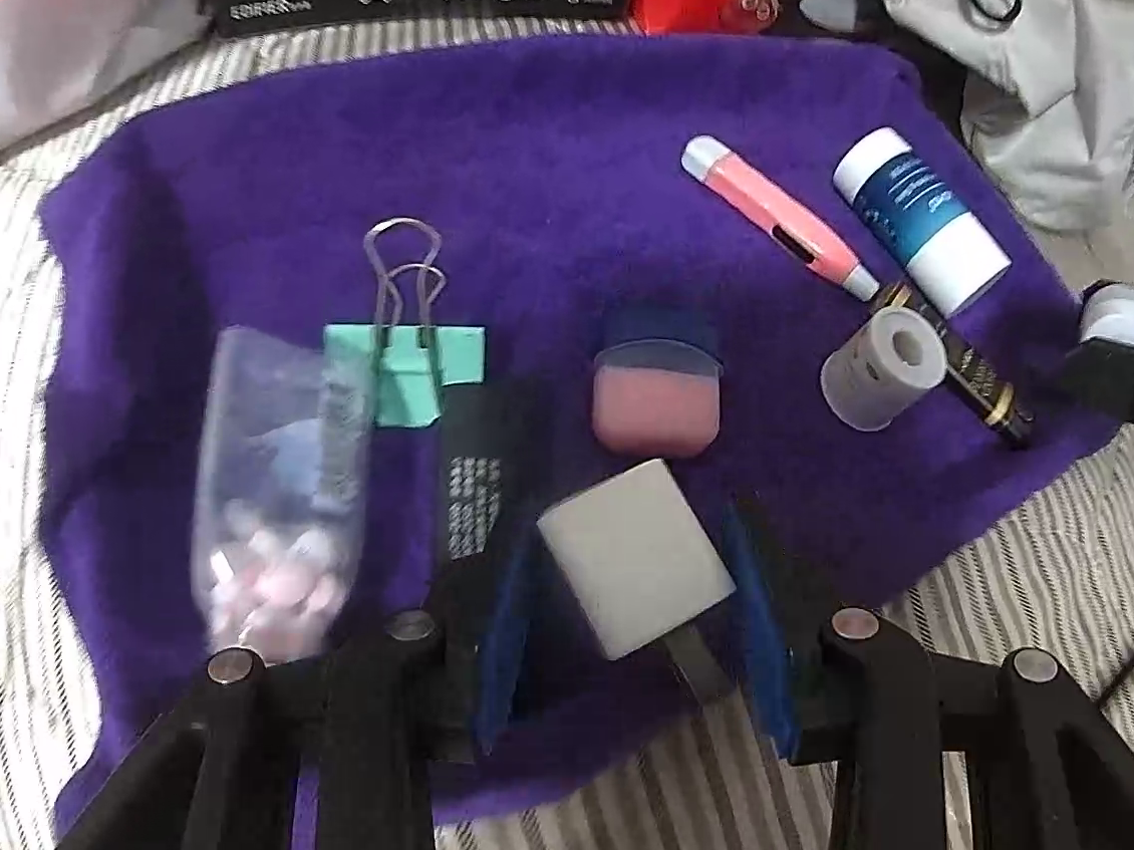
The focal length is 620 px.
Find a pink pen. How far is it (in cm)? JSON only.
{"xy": [710, 163], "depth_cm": 22.2}
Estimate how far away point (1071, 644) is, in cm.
16.7
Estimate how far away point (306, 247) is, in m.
0.173
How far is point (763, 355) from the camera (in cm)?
19.5
